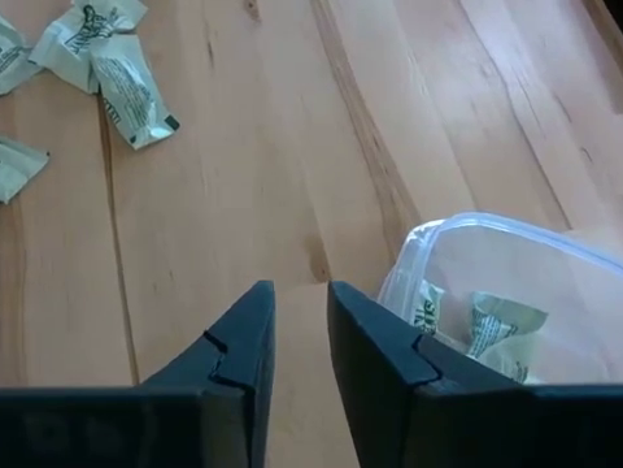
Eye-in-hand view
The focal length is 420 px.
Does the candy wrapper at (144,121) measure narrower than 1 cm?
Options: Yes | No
No
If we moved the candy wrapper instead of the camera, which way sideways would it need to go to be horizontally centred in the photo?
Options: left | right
right
